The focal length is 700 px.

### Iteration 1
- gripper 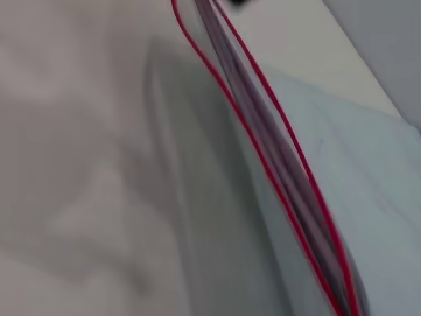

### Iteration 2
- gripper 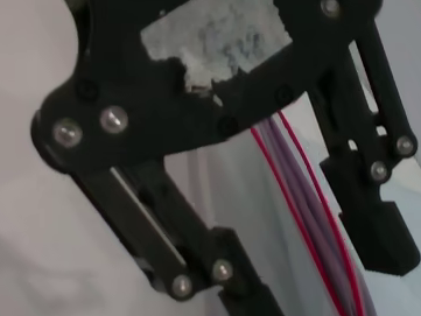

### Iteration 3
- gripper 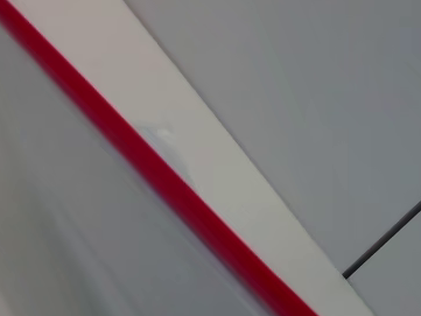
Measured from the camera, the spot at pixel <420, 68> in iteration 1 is 0.437 m away.
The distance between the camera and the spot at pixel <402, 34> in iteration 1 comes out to 0.442 m.
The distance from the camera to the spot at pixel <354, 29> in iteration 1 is 0.474 m.
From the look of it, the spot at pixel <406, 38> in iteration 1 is 0.441 m from the camera.
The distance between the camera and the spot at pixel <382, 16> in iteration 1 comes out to 0.452 m.
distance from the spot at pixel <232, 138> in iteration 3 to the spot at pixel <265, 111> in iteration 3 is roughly 0.038 m
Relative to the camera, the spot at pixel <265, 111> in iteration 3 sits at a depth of 0.463 m.
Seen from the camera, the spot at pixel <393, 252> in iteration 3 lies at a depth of 0.421 m.
